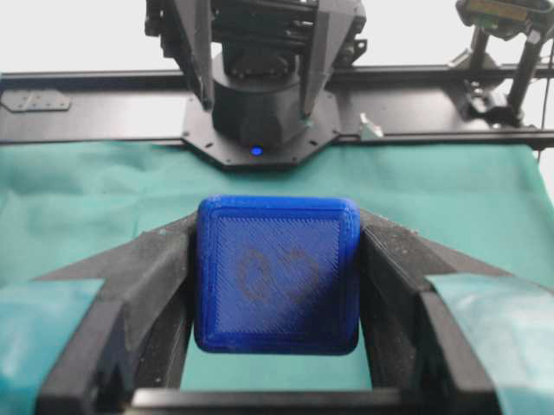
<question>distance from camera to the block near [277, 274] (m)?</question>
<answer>about 0.144 m</answer>
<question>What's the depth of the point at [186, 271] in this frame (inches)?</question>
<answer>about 5.7 in</answer>
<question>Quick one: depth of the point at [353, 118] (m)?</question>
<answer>about 0.763 m</answer>
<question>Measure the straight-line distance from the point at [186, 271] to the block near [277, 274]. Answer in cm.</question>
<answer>about 2.4 cm</answer>
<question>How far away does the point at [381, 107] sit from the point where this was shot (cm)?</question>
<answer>about 78.3 cm</answer>
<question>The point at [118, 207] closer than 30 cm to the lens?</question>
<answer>nope</answer>
